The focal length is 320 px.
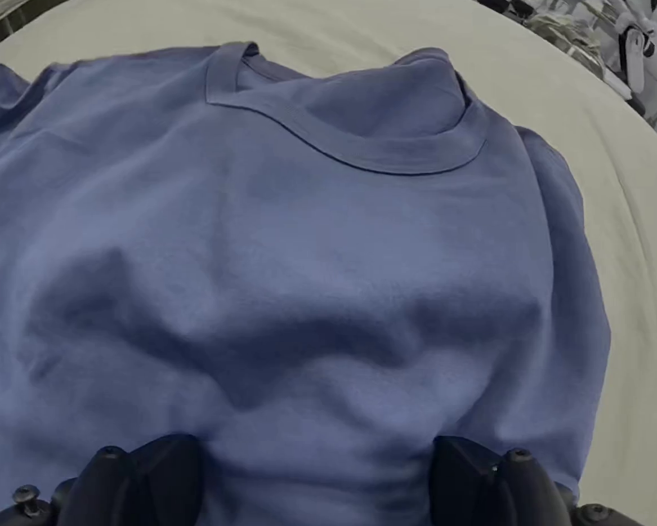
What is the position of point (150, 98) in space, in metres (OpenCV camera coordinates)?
(-0.123, -0.121, 0.187)

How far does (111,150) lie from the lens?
6.67 inches

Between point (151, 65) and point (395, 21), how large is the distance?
258 mm

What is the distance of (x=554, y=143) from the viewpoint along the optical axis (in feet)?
0.73

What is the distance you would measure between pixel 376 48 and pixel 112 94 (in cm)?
21.6

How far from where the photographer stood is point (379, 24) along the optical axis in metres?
0.28

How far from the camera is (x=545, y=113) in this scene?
253mm

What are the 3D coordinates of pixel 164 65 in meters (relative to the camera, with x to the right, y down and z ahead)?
(-0.126, -0.161, 0.203)

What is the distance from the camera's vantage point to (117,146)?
17.1cm

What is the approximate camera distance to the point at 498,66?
28.8 cm

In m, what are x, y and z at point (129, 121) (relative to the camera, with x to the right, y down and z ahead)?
(-0.133, -0.101, 0.179)

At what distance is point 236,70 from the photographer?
7.31 inches

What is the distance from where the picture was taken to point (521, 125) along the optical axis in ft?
0.72

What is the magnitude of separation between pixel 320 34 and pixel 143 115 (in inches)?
6.45

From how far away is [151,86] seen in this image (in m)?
0.19
